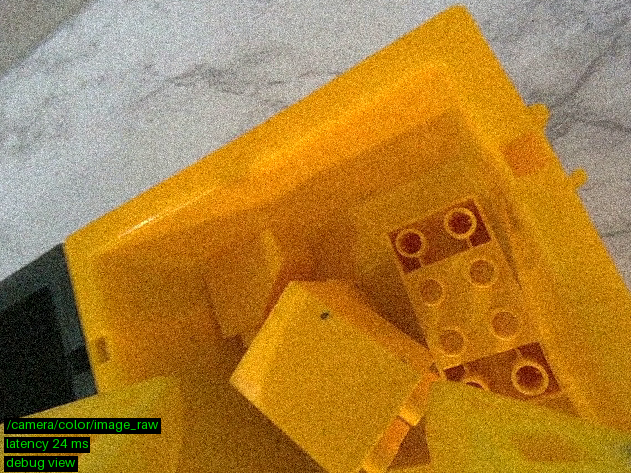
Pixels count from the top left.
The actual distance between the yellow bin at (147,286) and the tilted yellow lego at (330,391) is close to 2.5 inches.
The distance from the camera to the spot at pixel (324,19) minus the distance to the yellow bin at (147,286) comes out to 2.2 inches.
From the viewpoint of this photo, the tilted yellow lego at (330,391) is 4.6 inches away.
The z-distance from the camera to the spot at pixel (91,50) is 9.6 inches.
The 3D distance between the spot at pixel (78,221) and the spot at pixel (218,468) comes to 6.5 inches.
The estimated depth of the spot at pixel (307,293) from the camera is 4.7 inches.
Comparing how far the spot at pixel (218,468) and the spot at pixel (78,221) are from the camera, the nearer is the spot at pixel (218,468).
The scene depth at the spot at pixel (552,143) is 6.0 inches.
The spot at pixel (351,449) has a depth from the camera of 4.5 inches.
